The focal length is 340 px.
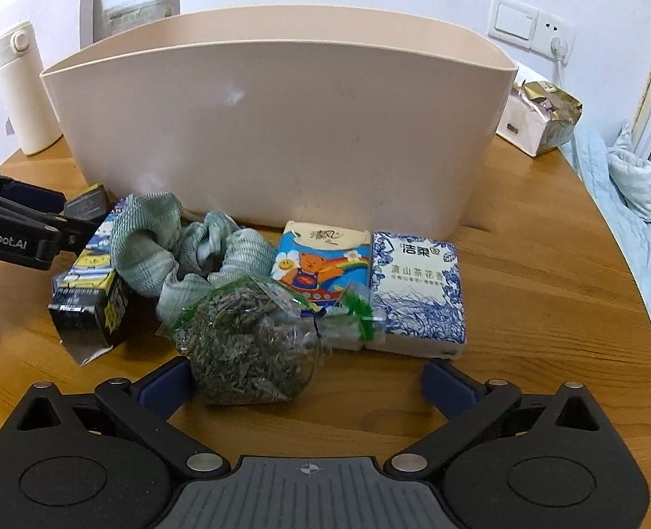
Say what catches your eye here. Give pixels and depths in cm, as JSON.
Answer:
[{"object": "tall beige plastic tub", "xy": [275, 141], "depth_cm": 15.5}, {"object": "crumpled green cloth", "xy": [183, 252], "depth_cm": 16.2}]

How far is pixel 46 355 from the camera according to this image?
0.144m

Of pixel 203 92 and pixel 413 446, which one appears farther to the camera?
pixel 203 92

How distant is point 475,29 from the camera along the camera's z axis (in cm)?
47.6

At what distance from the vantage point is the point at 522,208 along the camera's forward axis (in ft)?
0.828

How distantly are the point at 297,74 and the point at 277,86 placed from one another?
0.036 ft

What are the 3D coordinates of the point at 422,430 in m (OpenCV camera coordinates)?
(0.043, 0.072, 0.135)

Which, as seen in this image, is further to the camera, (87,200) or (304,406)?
(87,200)

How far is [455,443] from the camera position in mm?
62

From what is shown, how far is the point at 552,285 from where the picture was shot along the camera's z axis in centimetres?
19.7

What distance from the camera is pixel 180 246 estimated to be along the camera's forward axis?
16.3cm

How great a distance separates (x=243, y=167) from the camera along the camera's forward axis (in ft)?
0.562

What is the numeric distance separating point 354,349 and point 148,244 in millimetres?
106

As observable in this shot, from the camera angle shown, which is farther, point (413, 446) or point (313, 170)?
point (313, 170)

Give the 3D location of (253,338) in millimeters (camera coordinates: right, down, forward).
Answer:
(-27, 28, 125)

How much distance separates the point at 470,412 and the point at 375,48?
12.5cm

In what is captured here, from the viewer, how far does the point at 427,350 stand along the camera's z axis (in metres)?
0.152

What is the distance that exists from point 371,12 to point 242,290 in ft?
0.915
